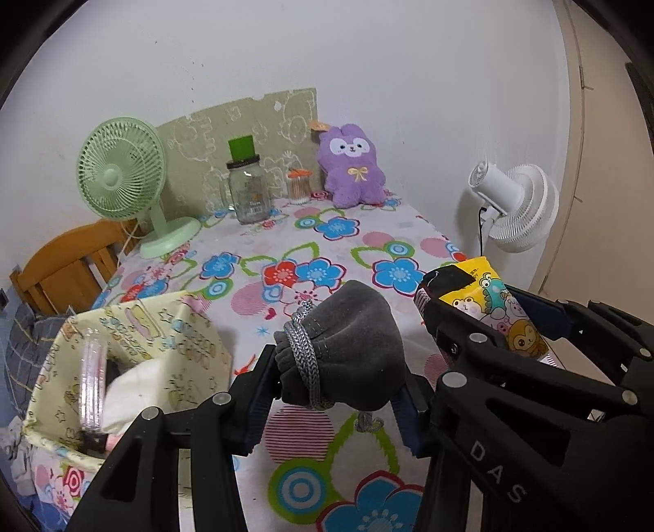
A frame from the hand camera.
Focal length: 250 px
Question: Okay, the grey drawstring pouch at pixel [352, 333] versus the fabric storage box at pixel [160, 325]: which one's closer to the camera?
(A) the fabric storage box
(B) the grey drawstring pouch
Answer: (B)

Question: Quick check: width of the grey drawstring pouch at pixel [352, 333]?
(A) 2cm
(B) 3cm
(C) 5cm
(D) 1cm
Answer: (C)

